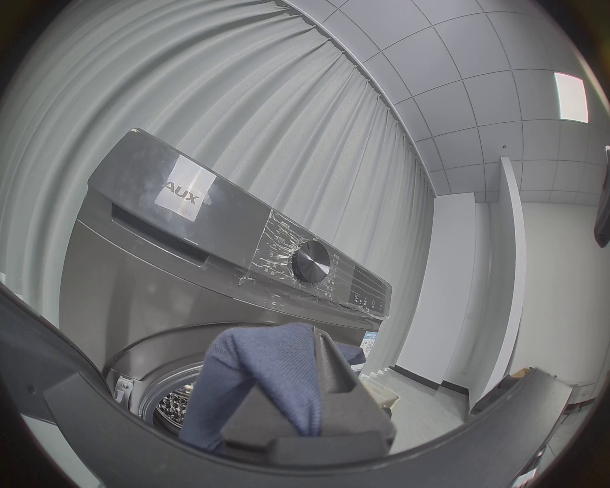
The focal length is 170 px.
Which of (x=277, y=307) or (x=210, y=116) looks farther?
(x=210, y=116)

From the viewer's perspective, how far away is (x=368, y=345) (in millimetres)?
351

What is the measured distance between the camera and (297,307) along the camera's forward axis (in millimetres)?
230

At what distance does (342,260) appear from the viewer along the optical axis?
0.948 feet

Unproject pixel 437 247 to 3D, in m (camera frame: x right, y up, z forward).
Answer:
(2.038, -0.066, 2.097)

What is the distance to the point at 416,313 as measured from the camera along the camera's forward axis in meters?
1.918

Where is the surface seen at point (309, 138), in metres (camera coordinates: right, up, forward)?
(0.034, 0.626, 0.885)

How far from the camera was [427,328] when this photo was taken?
67.67 inches

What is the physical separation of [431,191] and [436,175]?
34.4 cm

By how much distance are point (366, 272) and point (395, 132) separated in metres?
2.084

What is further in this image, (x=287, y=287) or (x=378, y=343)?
(x=378, y=343)

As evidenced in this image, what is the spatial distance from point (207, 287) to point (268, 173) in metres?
0.706

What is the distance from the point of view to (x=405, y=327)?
69.89 inches

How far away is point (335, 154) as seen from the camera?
100.6 cm

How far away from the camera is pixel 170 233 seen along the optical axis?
0.137m

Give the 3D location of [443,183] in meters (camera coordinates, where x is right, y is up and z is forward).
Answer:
(2.338, 0.998, 2.152)

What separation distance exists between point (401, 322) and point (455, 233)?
1.605 metres

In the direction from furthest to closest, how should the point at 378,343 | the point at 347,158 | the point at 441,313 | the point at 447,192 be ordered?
1. the point at 447,192
2. the point at 441,313
3. the point at 378,343
4. the point at 347,158

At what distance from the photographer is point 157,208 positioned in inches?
5.11

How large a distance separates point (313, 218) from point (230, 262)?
0.763 m

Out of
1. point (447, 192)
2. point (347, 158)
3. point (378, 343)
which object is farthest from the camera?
point (447, 192)

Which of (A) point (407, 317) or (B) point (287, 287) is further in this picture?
(A) point (407, 317)

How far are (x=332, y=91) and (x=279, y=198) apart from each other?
1076 mm
